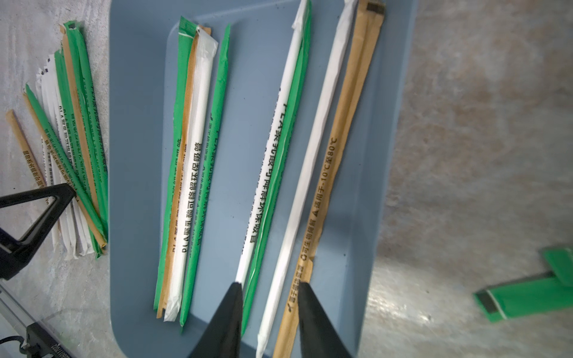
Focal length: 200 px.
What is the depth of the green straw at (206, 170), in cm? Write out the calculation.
Real size ≈ 22.9 cm
Opposite edges: (183, 325), (229, 24)
Size in the image = √((229 - 183)² + (325 - 24)²) = 304 px
Depth = focal length · real size / size in the image = 200 · 22.9 / 304 = 15.1 cm
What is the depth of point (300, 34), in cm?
12.1
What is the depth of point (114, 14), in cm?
14.1
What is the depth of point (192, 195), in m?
0.165
